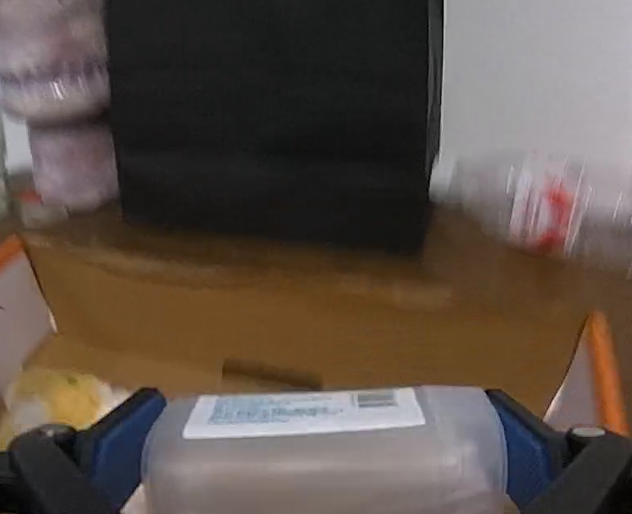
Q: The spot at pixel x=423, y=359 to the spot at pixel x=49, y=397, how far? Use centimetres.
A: Around 18.3 cm
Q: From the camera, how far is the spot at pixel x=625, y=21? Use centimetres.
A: Around 42.6 cm
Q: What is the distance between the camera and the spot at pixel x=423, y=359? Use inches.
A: Around 12.0 in
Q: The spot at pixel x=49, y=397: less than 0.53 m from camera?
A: Yep
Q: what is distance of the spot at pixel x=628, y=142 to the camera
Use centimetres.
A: Around 47.7 cm
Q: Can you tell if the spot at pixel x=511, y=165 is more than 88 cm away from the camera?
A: Nope
